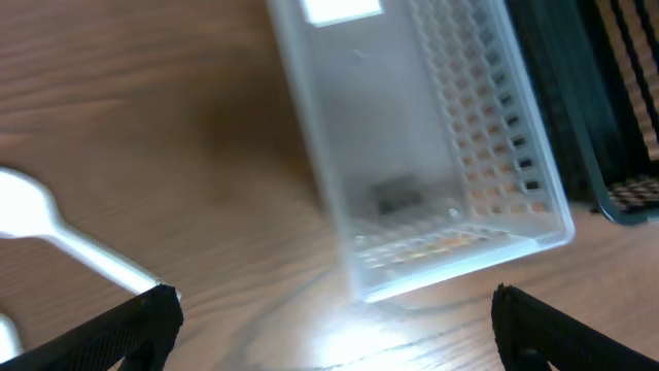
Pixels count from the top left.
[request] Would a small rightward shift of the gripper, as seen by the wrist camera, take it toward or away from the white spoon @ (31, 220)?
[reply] Away from.
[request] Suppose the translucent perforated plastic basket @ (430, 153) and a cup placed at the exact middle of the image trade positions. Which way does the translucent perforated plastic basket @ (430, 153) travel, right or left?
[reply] Left.
